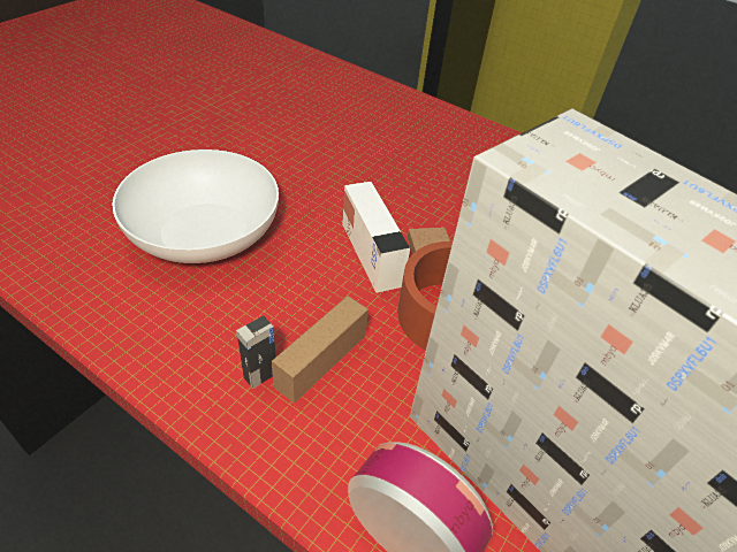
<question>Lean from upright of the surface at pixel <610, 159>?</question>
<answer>about 90°</answer>
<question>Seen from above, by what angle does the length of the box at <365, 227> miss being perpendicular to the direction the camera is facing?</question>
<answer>about 70°</answer>
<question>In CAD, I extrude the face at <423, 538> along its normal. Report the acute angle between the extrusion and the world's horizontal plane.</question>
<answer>about 0°</answer>
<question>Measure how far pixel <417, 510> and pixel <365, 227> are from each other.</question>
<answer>about 267 mm</answer>
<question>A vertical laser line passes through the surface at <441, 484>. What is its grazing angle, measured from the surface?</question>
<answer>about 82°</answer>
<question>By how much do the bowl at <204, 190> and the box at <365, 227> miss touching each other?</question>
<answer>about 63 mm</answer>
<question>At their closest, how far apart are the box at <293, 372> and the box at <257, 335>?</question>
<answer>about 7 mm</answer>
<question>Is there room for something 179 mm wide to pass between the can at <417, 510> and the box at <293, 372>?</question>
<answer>nope</answer>
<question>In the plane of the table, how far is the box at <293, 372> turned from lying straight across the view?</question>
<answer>about 51°</answer>
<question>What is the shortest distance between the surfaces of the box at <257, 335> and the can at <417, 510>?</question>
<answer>about 112 mm</answer>
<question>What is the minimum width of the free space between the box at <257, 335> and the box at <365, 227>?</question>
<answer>about 120 mm</answer>
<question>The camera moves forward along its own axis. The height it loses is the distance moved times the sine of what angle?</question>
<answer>about 46°</answer>
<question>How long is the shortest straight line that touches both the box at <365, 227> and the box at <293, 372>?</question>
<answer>about 45 mm</answer>
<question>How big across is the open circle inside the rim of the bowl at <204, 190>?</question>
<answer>about 144 mm</answer>
